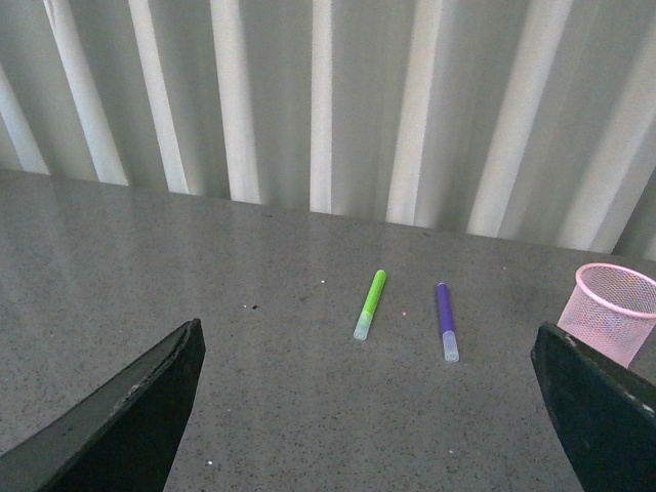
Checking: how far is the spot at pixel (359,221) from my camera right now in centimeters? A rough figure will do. 73
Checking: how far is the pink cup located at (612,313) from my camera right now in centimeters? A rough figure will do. 41
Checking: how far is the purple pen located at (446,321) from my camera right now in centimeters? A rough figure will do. 50
